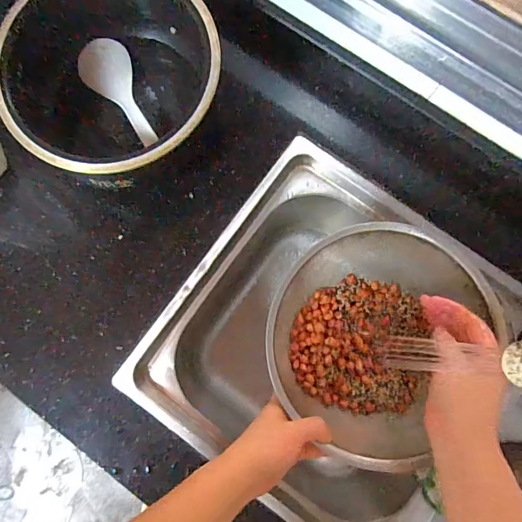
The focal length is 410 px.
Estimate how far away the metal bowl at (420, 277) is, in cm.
43.8
